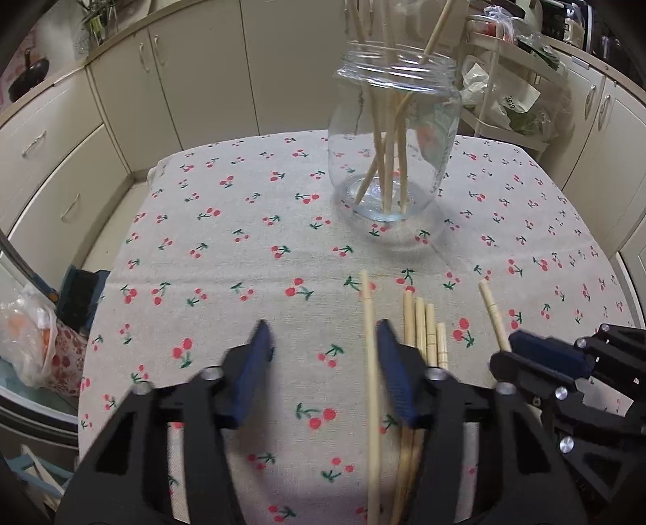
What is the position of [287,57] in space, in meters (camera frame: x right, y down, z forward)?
(-0.113, -0.688, 0.616)

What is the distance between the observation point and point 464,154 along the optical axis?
9.32 inches

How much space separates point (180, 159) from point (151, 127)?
3.017 feet

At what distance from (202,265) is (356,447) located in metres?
0.143

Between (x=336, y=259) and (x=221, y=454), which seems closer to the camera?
(x=221, y=454)

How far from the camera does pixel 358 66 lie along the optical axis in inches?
3.89

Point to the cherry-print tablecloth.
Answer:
(242, 250)

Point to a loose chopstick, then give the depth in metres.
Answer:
(370, 343), 0.124 metres

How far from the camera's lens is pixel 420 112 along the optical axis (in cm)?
10.5

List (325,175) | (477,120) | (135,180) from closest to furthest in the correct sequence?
1. (325,175)
2. (477,120)
3. (135,180)

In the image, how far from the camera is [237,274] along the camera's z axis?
0.151 m

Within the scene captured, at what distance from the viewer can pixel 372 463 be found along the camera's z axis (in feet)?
0.282

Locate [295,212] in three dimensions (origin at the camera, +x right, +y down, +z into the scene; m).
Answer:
(-0.019, -0.038, 0.183)

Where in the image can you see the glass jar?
(394, 137)

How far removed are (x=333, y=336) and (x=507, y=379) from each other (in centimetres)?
10.2

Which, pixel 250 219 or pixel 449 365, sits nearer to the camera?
pixel 449 365

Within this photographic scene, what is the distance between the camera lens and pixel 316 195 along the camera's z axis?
19.5 cm

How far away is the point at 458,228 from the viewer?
0.172 meters

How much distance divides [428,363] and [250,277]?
0.114 metres

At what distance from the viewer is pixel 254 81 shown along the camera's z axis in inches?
27.07
